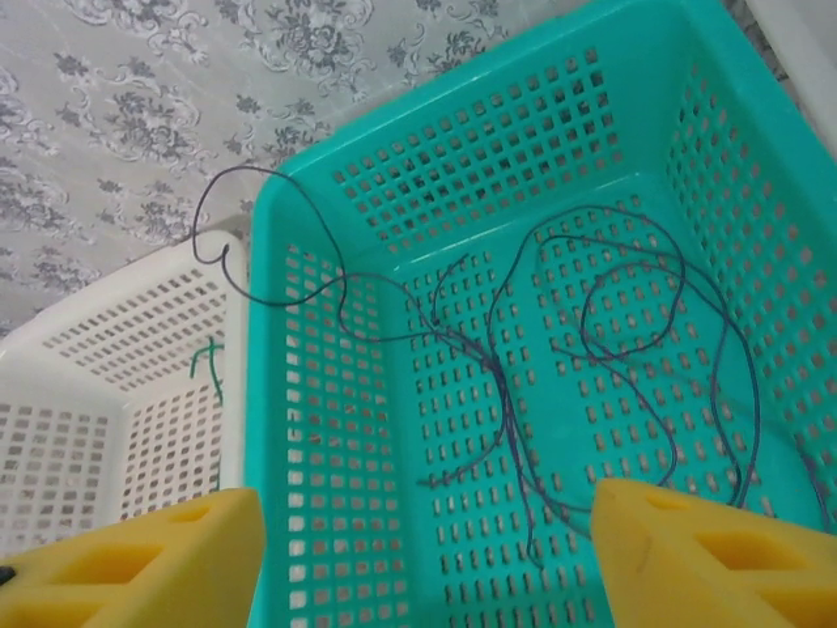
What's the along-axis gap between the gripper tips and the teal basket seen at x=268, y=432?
~129 mm
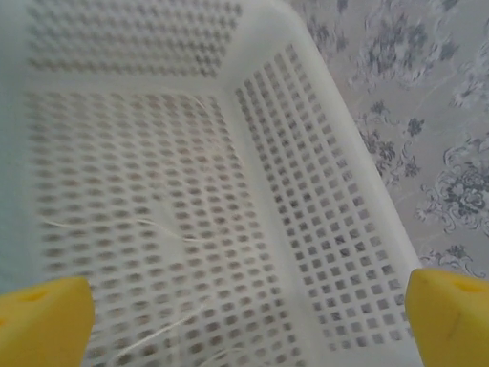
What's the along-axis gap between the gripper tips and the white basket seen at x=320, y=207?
~186 mm
